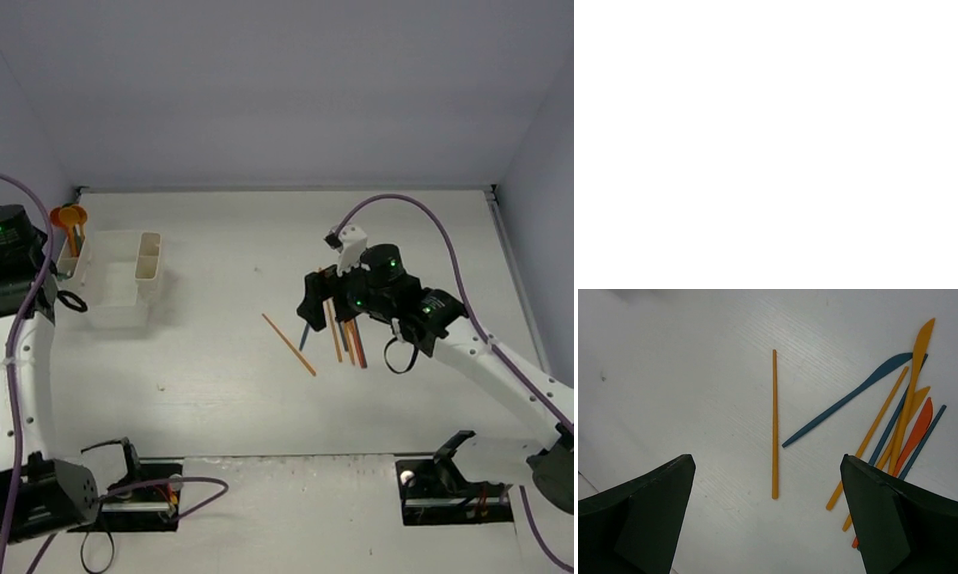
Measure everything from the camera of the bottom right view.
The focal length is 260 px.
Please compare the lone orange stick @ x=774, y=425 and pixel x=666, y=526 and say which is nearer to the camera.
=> pixel x=666, y=526
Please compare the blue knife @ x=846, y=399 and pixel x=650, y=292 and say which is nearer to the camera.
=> the blue knife @ x=846, y=399
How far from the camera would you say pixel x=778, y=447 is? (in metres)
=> 0.329 m
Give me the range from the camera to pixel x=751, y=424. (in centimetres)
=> 33.9 cm
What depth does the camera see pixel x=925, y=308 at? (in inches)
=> 11.7 in
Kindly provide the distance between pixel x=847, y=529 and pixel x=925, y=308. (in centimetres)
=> 26.9 cm
